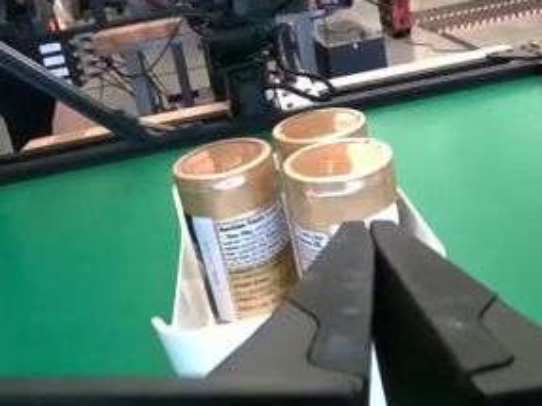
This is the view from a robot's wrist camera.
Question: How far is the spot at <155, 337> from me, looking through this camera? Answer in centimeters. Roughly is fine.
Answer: ~41 centimeters

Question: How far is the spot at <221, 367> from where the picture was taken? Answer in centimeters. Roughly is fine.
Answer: ~6 centimeters

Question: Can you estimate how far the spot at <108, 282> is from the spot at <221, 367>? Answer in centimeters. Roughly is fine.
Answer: ~45 centimeters

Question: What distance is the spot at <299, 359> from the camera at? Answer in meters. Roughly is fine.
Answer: ~0.06 meters

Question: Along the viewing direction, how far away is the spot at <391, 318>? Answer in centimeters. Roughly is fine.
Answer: ~9 centimeters

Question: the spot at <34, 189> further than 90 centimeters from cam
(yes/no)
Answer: No

